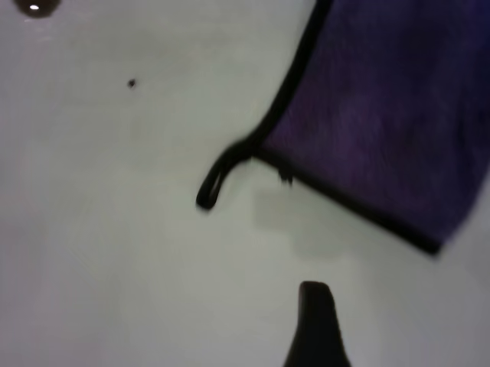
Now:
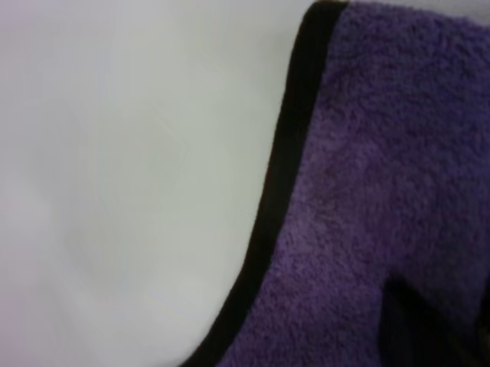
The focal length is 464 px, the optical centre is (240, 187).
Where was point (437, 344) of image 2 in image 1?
on the gripper
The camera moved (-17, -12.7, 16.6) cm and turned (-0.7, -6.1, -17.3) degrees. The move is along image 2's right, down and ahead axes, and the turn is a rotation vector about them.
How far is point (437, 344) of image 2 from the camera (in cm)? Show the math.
Same point in image 1: it moves with the camera, so can't triangulate
Depth by eye ≈ 9.3 cm
